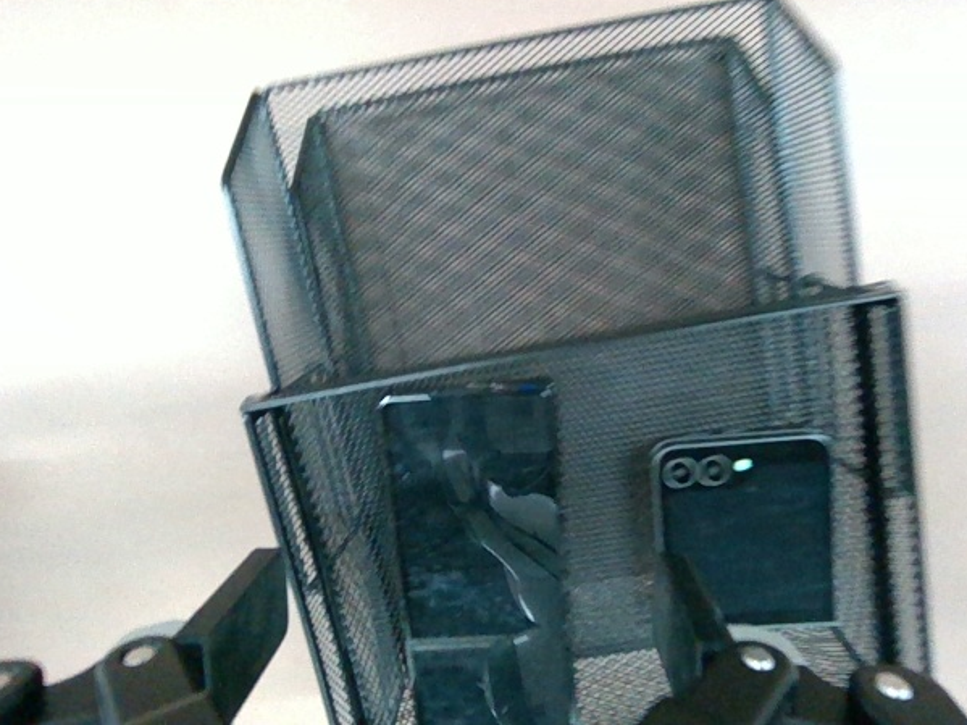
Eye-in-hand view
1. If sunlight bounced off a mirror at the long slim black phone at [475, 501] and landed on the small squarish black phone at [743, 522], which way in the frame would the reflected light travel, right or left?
Right
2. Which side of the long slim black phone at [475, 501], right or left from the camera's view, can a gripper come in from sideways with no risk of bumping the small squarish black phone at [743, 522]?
Left
